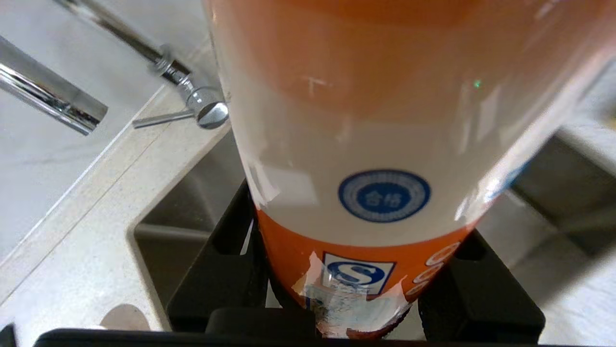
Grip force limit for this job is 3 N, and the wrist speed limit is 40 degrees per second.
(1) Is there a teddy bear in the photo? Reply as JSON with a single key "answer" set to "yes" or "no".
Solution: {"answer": "no"}
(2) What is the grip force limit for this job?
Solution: The grip force limit is 3 N.
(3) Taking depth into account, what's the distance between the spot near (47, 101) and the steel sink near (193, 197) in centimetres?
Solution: About 36.0 cm
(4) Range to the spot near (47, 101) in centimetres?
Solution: About 18.4 cm
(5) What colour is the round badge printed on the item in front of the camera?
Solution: Dark blue
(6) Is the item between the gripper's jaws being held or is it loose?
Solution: It is being held between the gripper's jaws.
